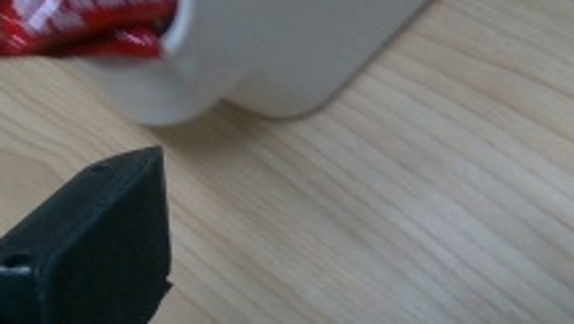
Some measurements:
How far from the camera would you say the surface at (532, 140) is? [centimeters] Looking through the camera, the surface at (532, 140) is about 16.2 centimeters away.
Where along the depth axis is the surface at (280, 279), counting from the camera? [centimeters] Along the camera's viewing axis, the surface at (280, 279) is 14.6 centimeters out.
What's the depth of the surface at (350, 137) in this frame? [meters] The distance from the camera to the surface at (350, 137) is 0.170 meters.
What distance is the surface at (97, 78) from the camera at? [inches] The camera sees the surface at (97, 78) at a depth of 4.8 inches.
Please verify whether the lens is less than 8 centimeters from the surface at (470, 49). no
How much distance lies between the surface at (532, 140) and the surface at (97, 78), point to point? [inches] The vector from the surface at (532, 140) to the surface at (97, 78) has a length of 4.6 inches.
